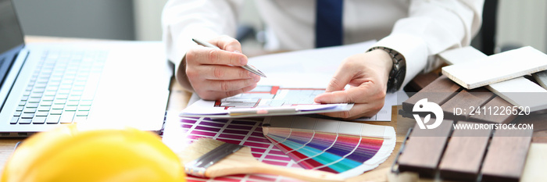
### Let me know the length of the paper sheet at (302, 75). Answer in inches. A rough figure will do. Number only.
14

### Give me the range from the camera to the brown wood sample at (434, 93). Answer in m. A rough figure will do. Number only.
0.89

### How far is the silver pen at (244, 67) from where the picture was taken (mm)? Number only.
925

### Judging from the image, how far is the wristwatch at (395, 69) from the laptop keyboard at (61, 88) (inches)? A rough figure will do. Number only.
20

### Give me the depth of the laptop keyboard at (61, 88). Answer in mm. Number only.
998

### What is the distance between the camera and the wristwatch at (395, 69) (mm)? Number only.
970

